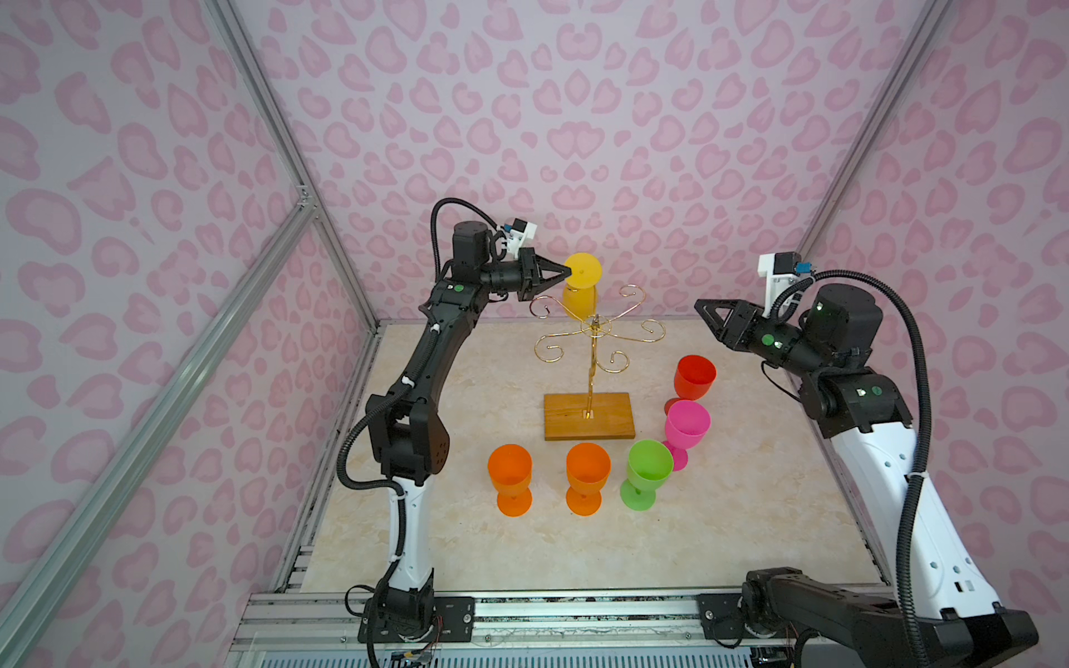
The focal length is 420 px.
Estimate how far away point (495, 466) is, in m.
0.779
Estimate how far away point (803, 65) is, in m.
0.779
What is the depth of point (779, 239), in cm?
106.9
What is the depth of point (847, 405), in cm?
45.4
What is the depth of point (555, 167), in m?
0.927
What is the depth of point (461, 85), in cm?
80.8
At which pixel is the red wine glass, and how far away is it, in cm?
(694, 376), 91.6 cm
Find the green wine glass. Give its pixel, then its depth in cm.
(650, 466), 82.3 cm
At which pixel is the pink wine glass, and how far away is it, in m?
(686, 425), 0.820 m
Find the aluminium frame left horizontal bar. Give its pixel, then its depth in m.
(284, 240), 0.833 m
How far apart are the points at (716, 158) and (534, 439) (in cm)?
75.0
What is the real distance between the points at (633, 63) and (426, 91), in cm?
40.0
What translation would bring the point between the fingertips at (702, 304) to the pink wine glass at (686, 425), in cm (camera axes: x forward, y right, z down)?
16.1, 2.7, 21.9
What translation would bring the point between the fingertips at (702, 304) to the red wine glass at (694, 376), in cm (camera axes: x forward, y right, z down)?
25.6, 7.5, 12.6
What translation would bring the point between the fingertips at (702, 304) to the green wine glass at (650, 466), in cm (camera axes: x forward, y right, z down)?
16.3, -4.4, 30.0
